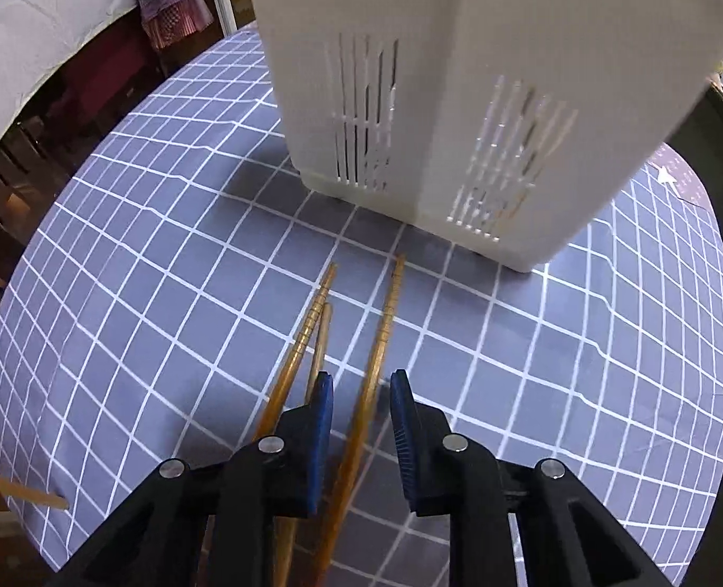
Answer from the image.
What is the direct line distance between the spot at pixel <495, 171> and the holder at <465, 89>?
Approx. 33mm.
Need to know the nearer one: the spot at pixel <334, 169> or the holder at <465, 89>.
The holder at <465, 89>.
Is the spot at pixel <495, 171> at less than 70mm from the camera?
Nope.
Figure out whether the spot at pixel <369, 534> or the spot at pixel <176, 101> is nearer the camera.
The spot at pixel <369, 534>.
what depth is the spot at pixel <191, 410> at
Approx. 126mm.
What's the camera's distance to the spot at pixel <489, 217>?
Approx. 124mm.
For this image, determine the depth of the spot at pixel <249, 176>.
Approx. 174mm.
